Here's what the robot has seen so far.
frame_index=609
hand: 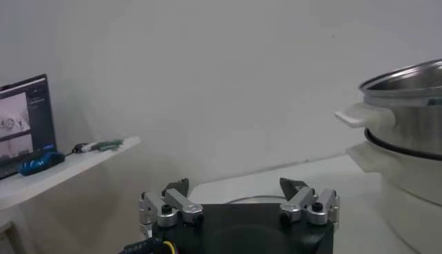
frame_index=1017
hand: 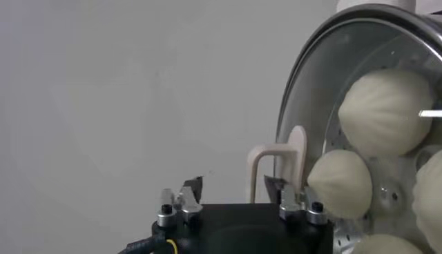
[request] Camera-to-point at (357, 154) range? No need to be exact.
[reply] ~252 mm
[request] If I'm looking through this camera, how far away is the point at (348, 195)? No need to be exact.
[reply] ~228 mm
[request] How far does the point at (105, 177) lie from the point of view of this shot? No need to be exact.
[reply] ~547 mm
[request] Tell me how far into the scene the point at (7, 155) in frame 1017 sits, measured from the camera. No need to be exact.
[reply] ~543 mm
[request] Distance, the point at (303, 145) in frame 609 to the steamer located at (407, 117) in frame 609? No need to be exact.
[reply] ~432 mm
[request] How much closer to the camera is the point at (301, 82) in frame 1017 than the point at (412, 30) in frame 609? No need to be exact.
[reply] 275 mm
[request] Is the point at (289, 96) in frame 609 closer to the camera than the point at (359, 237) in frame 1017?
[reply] no
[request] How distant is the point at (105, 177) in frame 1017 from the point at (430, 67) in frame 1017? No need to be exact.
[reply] ~605 mm
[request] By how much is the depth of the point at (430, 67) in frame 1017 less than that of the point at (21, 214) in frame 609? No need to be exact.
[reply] 717 mm
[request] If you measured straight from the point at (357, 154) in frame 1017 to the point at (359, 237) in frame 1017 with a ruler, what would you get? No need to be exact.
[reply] ~91 mm
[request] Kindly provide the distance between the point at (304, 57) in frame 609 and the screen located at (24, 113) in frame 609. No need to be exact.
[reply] ~817 mm
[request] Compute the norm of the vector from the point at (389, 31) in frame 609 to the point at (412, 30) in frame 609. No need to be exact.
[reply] ~51 mm
